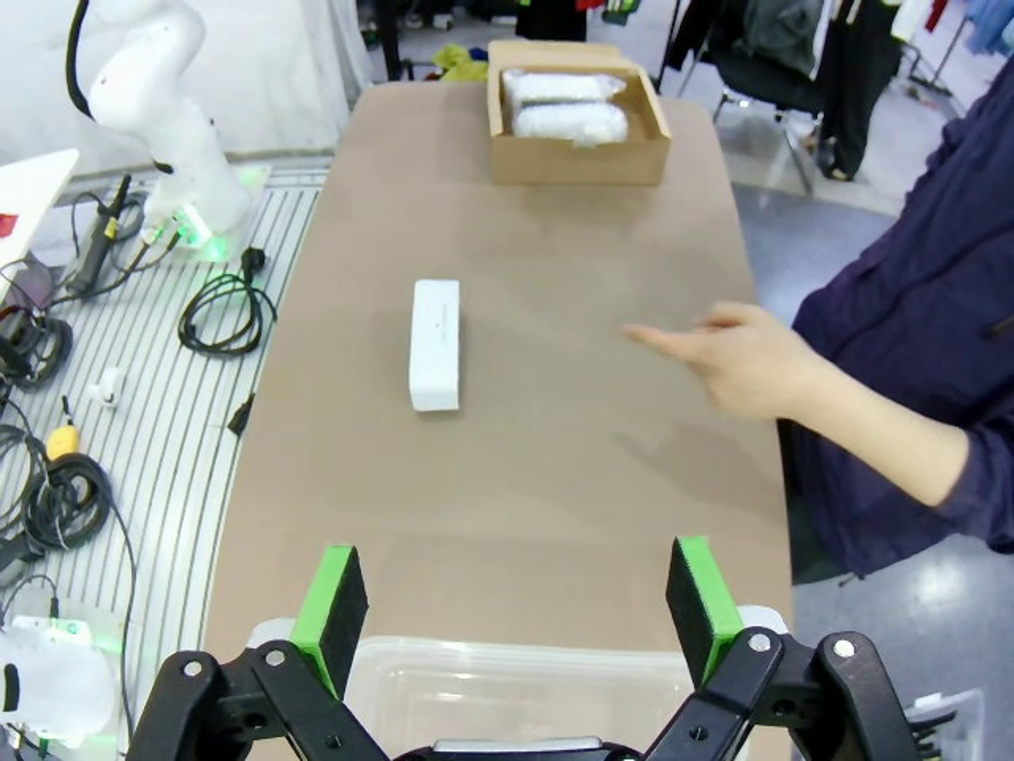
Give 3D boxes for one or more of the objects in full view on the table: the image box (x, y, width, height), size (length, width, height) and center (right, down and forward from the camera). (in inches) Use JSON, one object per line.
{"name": "white rectangular box", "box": [409, 281, 52, 131], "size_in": [5.0, 1.9, 2.8], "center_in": [-2.9, -1.1, 23.9]}

